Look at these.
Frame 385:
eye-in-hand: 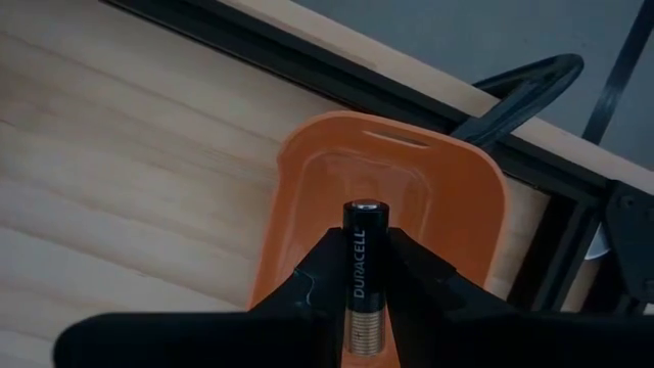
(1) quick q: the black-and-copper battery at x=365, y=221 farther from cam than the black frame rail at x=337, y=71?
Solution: No.
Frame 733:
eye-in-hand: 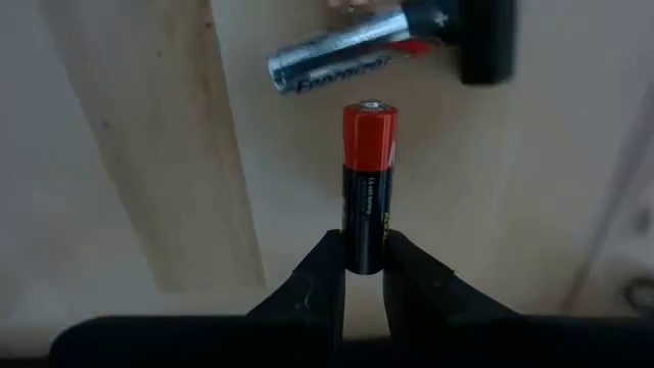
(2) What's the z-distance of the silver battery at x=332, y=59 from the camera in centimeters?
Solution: 8.8
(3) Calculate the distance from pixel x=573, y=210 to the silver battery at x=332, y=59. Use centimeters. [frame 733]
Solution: 10.7
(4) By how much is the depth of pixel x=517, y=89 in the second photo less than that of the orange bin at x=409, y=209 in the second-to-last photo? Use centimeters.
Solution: 9.7
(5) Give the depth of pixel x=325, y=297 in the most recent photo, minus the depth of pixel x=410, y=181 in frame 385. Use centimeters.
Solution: -13.4
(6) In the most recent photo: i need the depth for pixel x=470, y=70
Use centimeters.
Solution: 9.0
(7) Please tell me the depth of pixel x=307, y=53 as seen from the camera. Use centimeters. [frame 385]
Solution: 17.3
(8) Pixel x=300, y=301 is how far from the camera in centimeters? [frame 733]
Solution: 6.0
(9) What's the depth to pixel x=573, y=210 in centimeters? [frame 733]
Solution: 12.4
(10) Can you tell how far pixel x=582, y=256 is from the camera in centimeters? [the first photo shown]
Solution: 19.4
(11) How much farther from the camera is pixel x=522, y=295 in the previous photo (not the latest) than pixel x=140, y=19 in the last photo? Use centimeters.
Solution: 11.6
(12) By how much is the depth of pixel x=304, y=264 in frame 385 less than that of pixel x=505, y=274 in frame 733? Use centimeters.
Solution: 6.2
